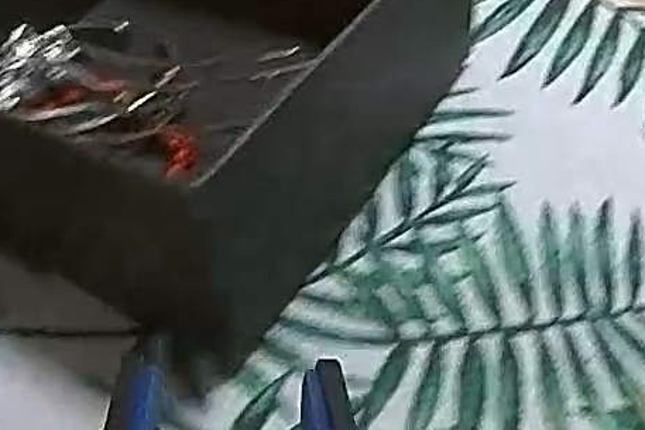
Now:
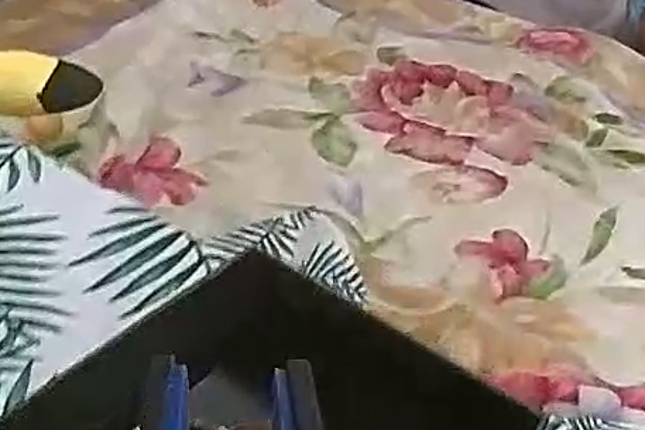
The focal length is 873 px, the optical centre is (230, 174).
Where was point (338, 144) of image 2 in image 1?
out of view
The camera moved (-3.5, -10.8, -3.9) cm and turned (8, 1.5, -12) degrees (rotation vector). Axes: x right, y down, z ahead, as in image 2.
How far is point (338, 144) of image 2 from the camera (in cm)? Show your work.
Same point in image 1: out of view, so can't triangulate
Estimated depth ≈ 103.8 cm
